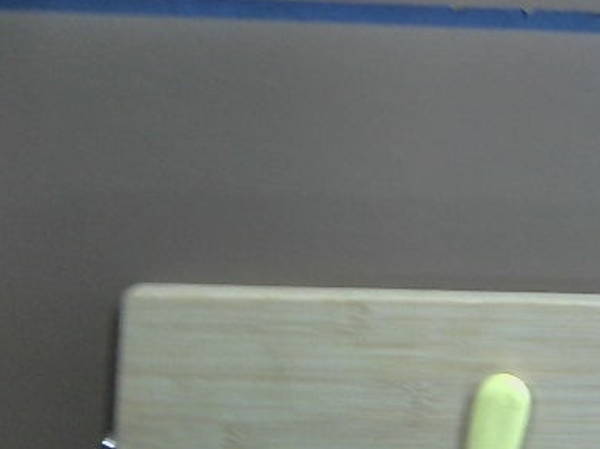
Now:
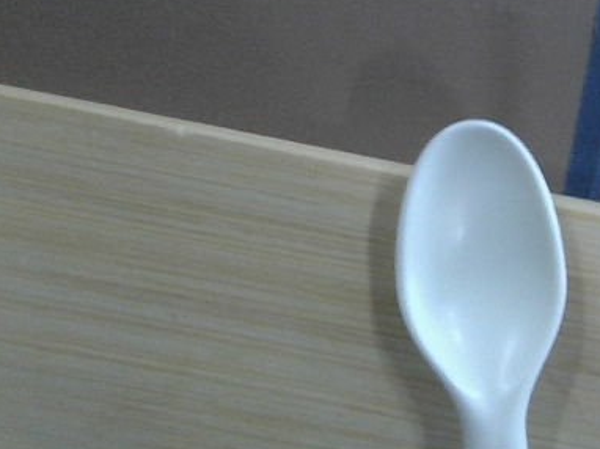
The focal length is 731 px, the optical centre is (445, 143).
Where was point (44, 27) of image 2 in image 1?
[529, 257]
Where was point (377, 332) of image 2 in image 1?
out of view
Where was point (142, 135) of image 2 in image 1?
out of view
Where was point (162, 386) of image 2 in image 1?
out of view
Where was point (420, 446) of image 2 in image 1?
out of view
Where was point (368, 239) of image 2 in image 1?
out of view
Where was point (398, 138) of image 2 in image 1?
out of view
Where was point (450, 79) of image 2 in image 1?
out of view
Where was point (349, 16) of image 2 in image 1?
out of view
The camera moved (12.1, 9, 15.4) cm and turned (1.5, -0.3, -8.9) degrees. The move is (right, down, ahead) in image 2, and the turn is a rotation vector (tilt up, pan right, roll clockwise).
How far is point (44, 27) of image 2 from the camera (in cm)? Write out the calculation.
Match in image 1: (529, 257)
Lens distortion: small
With the camera's turn undone = (529, 257) rotated by (-1.5, 0.3, 8.9) degrees = (513, 289)
Parallax in x = 513 - 44 = 469 px
Pixels from centre = 513 - 445 = 68 px
Depth = (focal length * move right - pixels from centre * move ahead) / parallax = (731 * 12.1 - 68 * 15.4) / 469 = (8845.1 - 1047.2) / 469 = 7797.9 / 469 = 16.6 cm
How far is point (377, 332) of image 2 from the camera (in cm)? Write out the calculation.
Match in image 1: out of view, so can't triangulate
Depth ~ 15.0 cm
